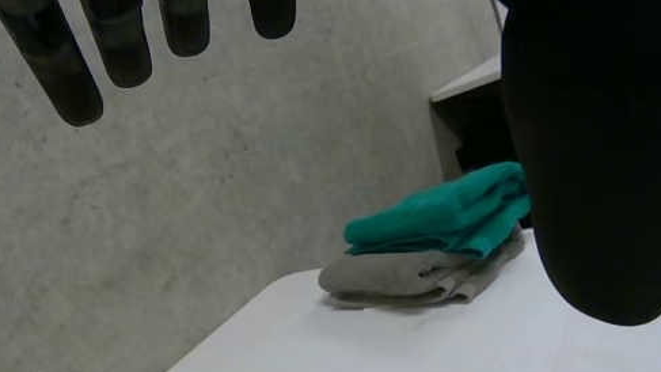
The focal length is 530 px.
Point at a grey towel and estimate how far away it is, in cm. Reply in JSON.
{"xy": [425, 277], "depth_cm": 59.3}
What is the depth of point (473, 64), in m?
2.119
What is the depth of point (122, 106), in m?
0.812
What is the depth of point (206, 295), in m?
0.878
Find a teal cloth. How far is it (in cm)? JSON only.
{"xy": [464, 216], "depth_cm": 58.4}
